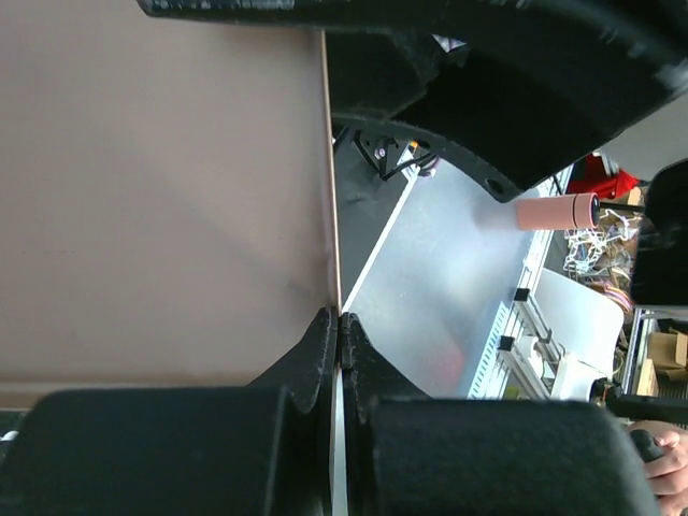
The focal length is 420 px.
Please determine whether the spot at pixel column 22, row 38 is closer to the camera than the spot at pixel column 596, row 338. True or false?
True.

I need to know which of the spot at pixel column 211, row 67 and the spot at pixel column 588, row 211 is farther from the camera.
Of the spot at pixel column 211, row 67 and the spot at pixel column 588, row 211, the one with the larger depth is the spot at pixel column 588, row 211.

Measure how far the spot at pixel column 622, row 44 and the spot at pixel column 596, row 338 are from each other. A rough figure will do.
The distance separating the spot at pixel column 622, row 44 and the spot at pixel column 596, row 338 is roughly 121 centimeters.

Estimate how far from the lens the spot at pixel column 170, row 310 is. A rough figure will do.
From the lens, the spot at pixel column 170, row 310 is about 14 centimeters away.

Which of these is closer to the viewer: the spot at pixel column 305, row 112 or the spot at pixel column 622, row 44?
Between the spot at pixel column 305, row 112 and the spot at pixel column 622, row 44, the one closer to the camera is the spot at pixel column 622, row 44.

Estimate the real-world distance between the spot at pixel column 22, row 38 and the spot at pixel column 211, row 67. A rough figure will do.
Measured point to point, the spot at pixel column 22, row 38 and the spot at pixel column 211, row 67 are 6 centimeters apart.

